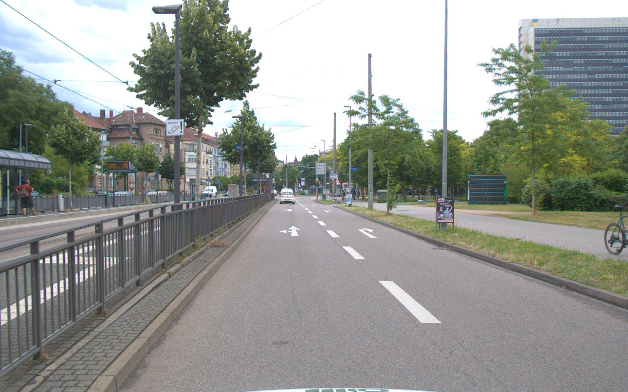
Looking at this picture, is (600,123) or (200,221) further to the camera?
(600,123)

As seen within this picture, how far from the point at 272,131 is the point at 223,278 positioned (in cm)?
2543

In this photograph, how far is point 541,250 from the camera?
12.5 metres

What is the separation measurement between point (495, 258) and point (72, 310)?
9.66 m

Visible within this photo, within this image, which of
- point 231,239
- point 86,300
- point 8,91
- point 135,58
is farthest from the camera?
point 8,91

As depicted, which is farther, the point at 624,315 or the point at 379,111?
the point at 379,111

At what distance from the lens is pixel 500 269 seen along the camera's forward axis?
35.2ft

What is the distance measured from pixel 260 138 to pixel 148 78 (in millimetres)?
20745

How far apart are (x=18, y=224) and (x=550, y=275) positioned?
2034cm

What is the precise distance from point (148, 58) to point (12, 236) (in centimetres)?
901

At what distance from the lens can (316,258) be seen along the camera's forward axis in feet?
38.9

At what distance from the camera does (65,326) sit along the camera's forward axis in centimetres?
492

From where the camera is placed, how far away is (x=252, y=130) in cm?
3297

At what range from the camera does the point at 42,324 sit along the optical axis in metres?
4.14

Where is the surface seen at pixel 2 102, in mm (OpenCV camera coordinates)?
(-20239, -5520, 33795)

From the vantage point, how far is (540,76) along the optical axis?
84.0 ft

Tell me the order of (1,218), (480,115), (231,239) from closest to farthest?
(231,239) → (1,218) → (480,115)

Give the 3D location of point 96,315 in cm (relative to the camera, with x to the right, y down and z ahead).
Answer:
(-231, 121, 547)

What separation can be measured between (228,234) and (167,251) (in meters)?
7.46

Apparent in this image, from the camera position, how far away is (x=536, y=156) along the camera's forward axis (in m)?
29.1

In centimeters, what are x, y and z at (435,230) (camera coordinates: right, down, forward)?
(420, 130, 1909)

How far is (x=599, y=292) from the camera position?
8.11m
